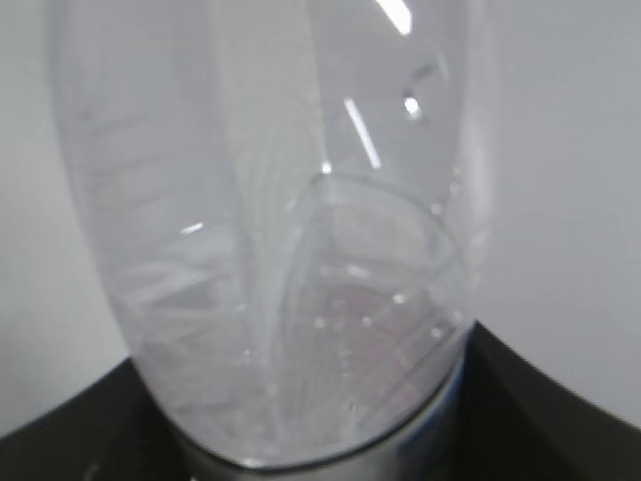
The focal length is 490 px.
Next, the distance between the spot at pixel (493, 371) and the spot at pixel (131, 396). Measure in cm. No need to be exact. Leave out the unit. 6
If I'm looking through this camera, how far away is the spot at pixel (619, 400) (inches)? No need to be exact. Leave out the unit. 10
